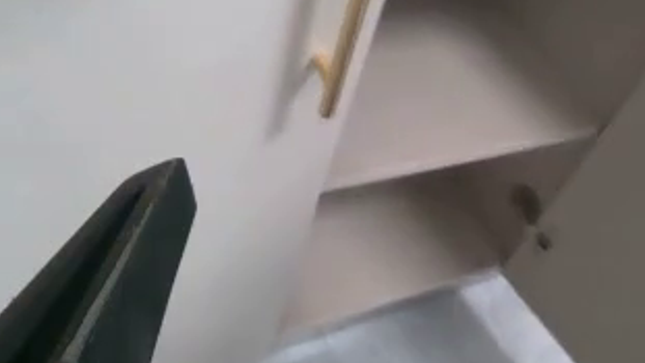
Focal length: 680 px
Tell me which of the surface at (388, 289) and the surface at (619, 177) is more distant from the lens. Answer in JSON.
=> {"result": "surface at (388, 289)"}
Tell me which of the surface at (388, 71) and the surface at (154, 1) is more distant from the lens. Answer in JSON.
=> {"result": "surface at (388, 71)"}
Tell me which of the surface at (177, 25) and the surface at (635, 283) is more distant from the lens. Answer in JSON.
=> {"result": "surface at (635, 283)"}
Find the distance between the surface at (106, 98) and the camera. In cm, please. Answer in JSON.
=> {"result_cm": 38.7}
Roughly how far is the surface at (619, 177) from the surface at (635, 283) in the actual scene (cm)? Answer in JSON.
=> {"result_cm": 13.1}
